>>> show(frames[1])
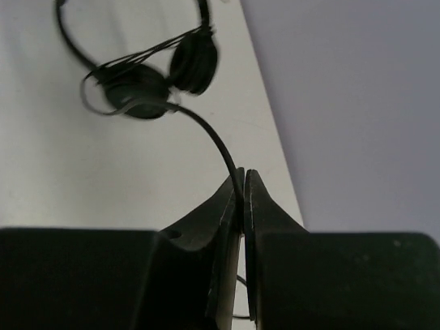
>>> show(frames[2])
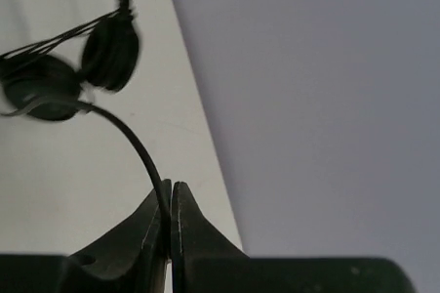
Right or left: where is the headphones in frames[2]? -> Left.
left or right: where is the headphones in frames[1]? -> Left.
